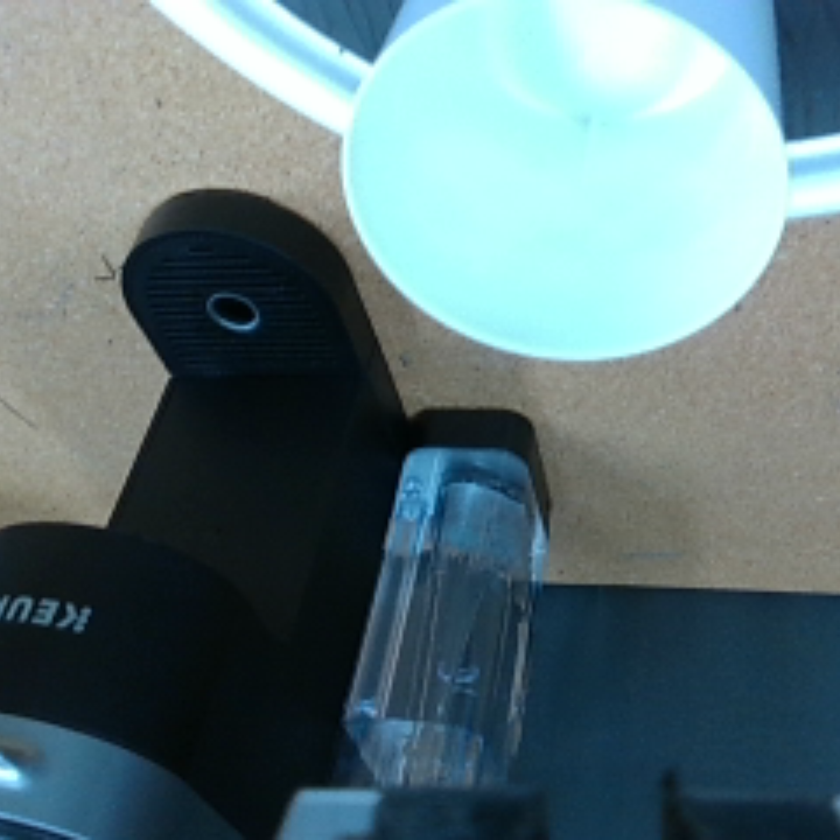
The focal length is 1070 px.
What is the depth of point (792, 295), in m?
0.536
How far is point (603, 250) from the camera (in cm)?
21.6
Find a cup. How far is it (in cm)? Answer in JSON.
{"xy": [565, 166], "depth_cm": 23.1}
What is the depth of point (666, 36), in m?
0.225
